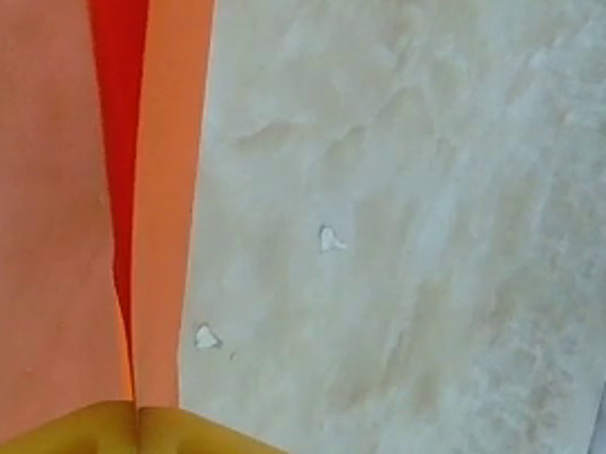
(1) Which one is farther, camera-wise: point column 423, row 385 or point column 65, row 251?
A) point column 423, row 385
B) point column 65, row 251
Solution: A
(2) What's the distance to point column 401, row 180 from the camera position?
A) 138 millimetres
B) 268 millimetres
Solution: B
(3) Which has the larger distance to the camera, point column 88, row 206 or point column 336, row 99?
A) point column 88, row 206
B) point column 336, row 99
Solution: B
